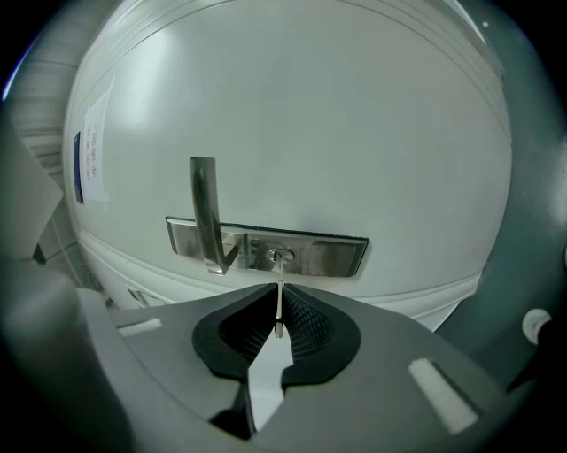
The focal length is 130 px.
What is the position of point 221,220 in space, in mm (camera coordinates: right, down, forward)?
(-90, -4, 183)

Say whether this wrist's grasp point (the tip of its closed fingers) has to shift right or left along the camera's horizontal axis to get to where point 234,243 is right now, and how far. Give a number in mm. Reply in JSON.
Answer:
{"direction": "left", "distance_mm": 63}

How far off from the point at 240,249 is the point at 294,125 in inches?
6.99

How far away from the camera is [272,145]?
0.480 feet

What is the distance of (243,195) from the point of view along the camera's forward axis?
6.64 inches

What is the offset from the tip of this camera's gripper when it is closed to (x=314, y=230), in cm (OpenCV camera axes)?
(4.9, -4.4, 7.5)

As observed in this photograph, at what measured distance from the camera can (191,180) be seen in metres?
0.105

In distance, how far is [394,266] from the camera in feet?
0.655

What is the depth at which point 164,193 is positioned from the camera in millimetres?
171

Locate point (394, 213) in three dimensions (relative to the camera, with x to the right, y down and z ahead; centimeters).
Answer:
(16.7, -1.5, 16.6)

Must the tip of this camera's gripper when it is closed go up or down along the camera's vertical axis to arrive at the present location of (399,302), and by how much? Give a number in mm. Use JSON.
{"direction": "down", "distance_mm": 140}

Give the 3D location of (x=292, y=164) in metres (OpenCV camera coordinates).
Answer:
(0.011, -0.072, 0.153)

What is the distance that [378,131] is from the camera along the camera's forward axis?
13.0 centimetres

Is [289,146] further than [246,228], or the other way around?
[246,228]

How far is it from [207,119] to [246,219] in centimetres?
14.8

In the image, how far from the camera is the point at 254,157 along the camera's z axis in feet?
0.498

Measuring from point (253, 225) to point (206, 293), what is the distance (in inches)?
7.70

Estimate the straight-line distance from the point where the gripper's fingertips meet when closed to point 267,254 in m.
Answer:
0.085

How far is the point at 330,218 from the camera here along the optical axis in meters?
0.174

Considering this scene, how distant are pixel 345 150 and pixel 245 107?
0.436 ft

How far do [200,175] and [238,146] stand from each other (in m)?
0.070

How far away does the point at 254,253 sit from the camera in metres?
0.190

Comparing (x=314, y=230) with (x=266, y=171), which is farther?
(x=314, y=230)

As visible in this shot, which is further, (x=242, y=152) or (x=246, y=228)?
(x=246, y=228)

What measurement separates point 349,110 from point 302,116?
0.060 metres
